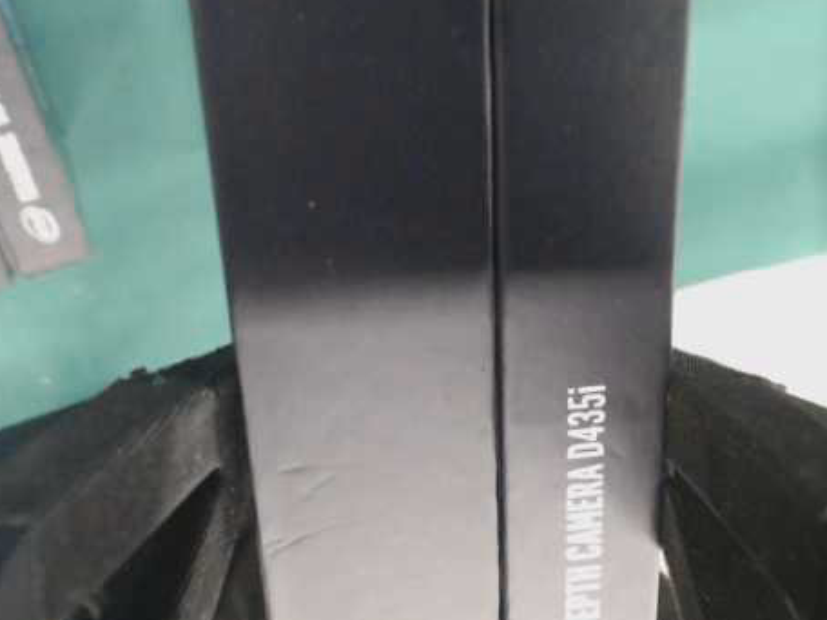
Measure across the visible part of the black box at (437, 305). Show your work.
True span ≈ 5.0 cm
Edge pixels: (231, 305), (671, 305)
Span in pixels = 671 - 231 = 440 px
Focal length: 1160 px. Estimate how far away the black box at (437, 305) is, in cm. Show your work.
Distance from the camera = focal length × true span / span in pixels = 1160 × 5.0 / 440 = 13.2 cm
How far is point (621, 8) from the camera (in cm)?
11.8
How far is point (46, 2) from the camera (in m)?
0.373
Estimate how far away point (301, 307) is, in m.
0.129
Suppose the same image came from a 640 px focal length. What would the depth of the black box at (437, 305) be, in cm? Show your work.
Distance from the camera = focal length × true span / span in pixels = 640 × 5.0 / 440 = 7.3 cm
